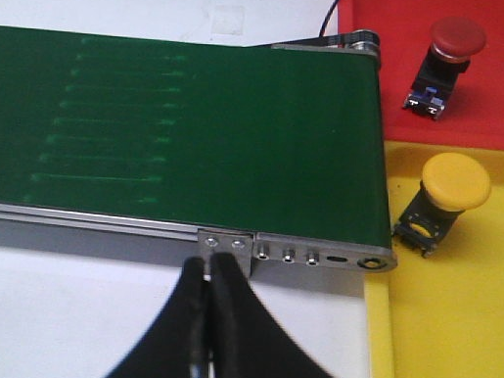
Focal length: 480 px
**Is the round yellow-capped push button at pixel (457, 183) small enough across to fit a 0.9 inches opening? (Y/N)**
N.

